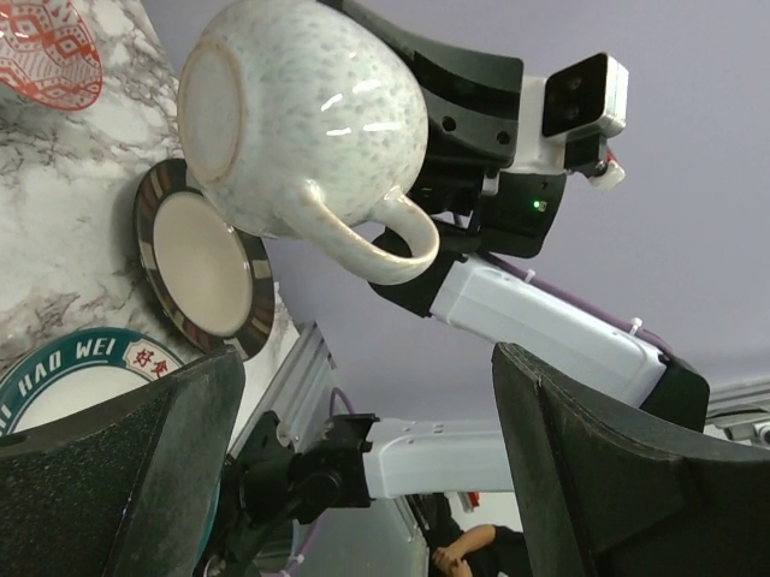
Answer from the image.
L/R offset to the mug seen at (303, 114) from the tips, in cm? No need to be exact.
2 left
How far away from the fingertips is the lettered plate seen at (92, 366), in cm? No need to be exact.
28
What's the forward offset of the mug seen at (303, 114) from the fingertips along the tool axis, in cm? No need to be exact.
7
